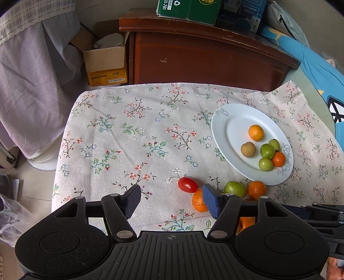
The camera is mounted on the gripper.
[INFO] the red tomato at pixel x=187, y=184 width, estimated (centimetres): 2.0
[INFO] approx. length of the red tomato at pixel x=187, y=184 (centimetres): 2.9
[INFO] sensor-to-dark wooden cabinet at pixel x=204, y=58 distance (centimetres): 31.6
